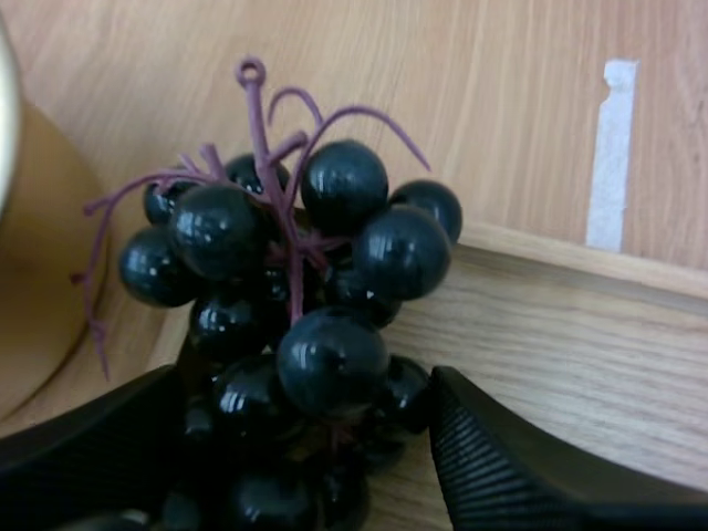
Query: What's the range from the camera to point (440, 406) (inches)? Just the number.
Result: 4.1
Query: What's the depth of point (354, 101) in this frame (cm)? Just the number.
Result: 17.0
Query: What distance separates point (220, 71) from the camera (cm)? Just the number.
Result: 17.9
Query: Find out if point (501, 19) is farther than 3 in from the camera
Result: Yes
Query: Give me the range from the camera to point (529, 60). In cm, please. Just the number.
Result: 17.0
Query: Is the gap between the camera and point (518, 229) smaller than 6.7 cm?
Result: No
